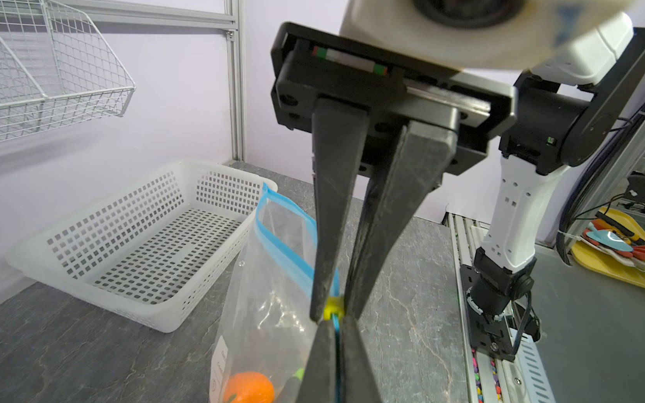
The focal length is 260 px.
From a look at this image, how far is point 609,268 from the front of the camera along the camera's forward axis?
2.111 ft

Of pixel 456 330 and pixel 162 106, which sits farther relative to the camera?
pixel 162 106

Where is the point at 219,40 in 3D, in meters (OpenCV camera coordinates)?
(-0.289, -0.429, 0.731)

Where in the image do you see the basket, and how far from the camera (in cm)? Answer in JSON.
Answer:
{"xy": [148, 239], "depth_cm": 56.2}

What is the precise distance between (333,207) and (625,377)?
680mm

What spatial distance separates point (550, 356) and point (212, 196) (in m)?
0.75

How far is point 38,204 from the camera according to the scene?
472mm

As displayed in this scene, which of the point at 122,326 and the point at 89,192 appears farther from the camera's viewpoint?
the point at 89,192

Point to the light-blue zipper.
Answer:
(278, 245)

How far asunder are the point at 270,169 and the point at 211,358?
636mm

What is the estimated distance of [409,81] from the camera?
0.10 metres

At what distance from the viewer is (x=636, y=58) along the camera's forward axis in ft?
0.76

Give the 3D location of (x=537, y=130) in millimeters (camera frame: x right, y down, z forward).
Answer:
(247, -77, 287)

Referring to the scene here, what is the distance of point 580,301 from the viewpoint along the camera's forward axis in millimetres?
570

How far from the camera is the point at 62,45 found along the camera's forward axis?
41.0 centimetres

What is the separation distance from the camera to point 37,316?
42.2cm

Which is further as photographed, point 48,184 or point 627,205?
point 627,205

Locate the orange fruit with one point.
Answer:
(247, 395)

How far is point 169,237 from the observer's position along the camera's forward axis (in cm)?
57.4

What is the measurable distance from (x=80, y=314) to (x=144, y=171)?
0.31 metres
